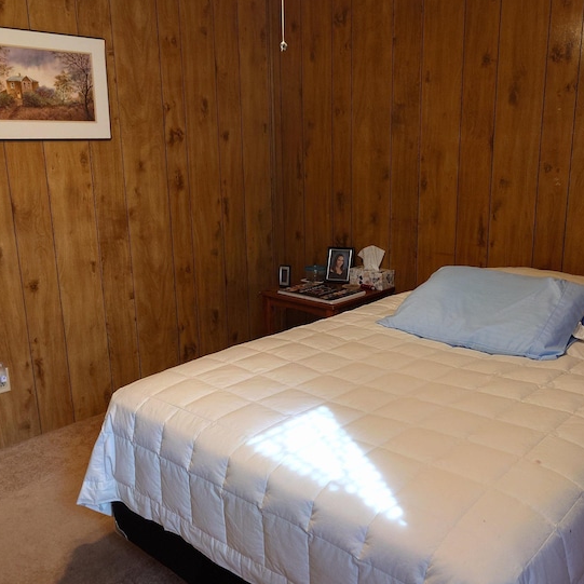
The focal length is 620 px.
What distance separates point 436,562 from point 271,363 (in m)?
1.11

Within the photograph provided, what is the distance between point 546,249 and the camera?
287 centimetres

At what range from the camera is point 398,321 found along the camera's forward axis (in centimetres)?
255

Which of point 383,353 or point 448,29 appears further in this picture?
point 448,29

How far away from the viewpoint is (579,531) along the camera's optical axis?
1303 mm

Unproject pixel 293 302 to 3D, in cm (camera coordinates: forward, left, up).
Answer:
(338, -1, -6)

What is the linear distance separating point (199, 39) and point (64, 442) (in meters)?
2.26

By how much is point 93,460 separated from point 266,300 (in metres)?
1.67

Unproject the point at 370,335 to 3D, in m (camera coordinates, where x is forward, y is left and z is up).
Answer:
(2.50, -0.32, -0.17)

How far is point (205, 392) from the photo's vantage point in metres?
1.96

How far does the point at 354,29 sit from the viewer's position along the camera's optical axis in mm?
3412

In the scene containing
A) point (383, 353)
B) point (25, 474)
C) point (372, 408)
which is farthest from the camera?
point (25, 474)

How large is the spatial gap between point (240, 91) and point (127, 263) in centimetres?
125

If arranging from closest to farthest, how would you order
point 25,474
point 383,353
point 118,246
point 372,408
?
point 372,408 → point 383,353 → point 25,474 → point 118,246

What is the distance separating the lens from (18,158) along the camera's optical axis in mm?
2868

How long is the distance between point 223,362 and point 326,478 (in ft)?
2.82

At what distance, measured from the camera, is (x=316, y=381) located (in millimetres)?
2016

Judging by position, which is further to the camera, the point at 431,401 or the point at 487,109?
the point at 487,109

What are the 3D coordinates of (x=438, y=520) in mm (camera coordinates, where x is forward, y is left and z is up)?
(1261, -301, -469)

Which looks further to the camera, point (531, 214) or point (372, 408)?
point (531, 214)

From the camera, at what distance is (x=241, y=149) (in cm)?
378

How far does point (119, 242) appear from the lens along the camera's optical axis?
3.29 metres

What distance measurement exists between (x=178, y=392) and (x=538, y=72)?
6.91 feet
